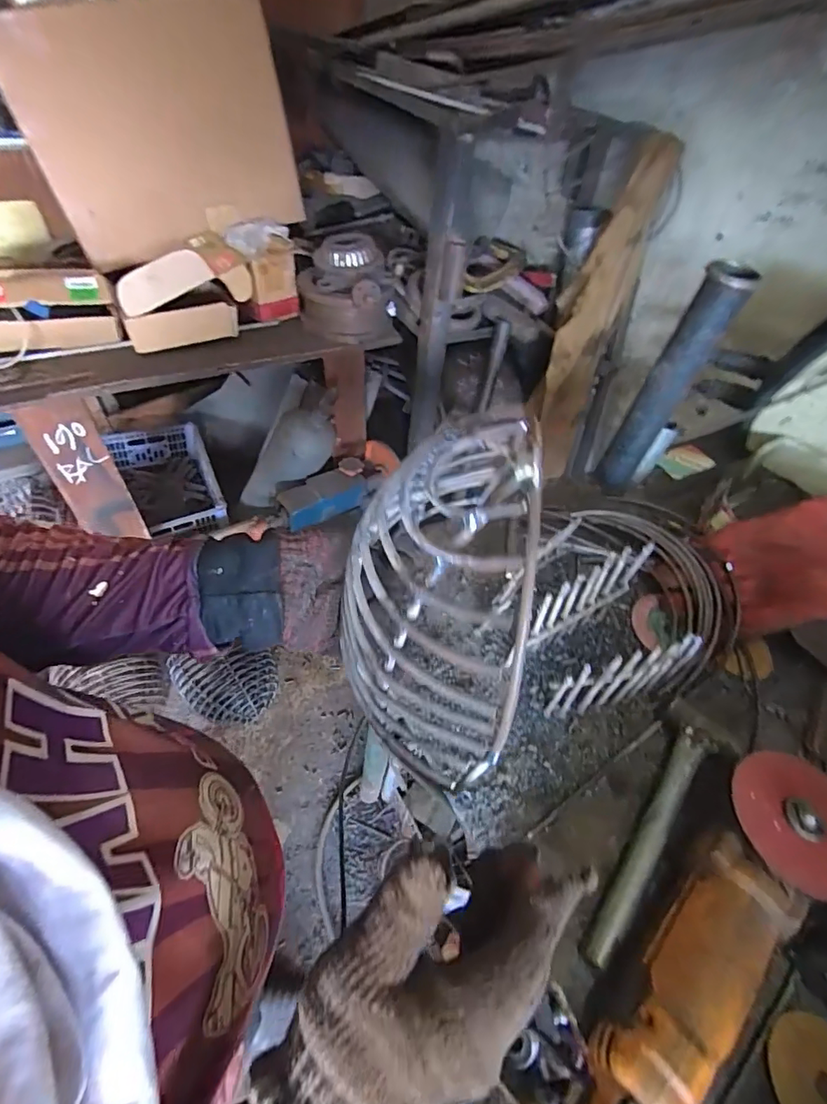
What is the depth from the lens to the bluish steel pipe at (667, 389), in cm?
60.1
